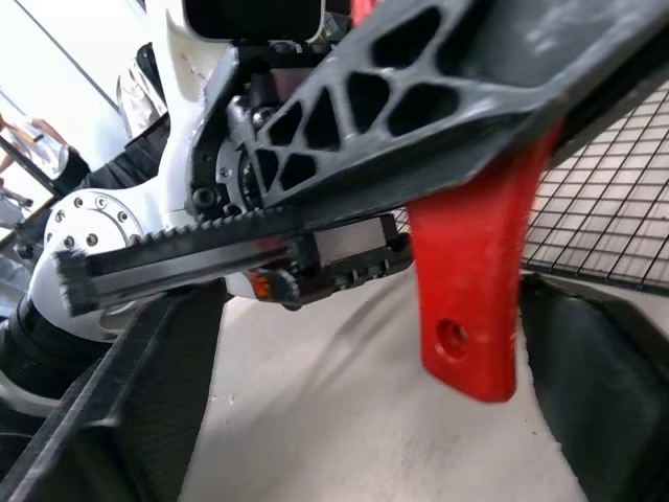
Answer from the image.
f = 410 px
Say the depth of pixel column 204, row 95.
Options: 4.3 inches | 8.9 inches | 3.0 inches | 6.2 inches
4.3 inches
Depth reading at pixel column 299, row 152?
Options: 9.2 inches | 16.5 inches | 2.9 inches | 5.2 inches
2.9 inches
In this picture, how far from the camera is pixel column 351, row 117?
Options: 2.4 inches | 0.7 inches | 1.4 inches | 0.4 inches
2.4 inches
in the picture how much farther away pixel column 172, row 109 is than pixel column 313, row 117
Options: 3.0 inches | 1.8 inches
1.8 inches
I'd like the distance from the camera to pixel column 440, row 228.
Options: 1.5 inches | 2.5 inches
2.5 inches
